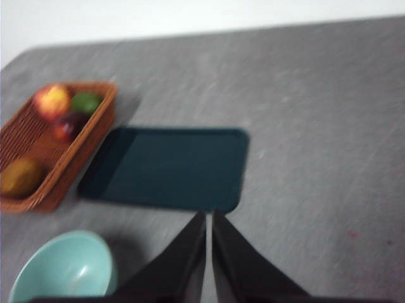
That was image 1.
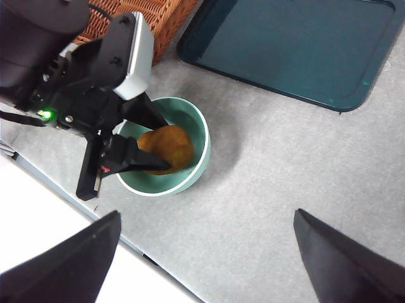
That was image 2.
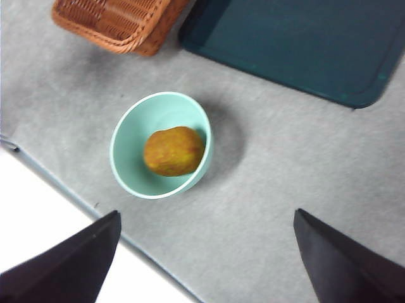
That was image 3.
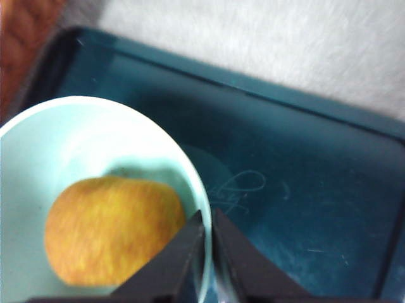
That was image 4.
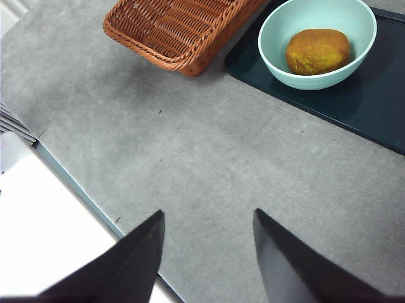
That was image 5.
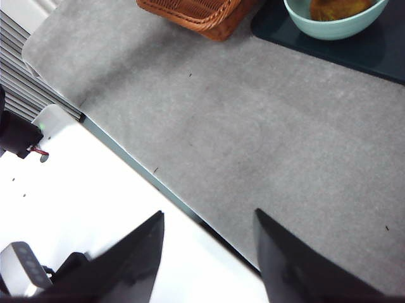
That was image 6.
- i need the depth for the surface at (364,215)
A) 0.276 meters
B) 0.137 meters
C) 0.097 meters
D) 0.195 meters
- A)
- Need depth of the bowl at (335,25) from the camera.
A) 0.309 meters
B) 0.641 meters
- A)
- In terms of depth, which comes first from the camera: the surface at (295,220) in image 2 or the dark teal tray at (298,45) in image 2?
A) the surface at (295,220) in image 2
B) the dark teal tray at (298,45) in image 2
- A)
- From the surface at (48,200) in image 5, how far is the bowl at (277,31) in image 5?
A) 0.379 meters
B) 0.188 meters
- A)
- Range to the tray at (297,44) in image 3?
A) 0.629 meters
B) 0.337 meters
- B)
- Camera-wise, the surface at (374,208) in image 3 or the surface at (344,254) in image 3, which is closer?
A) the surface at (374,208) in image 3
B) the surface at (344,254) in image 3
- B)
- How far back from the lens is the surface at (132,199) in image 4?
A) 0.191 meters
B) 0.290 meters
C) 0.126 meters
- C)
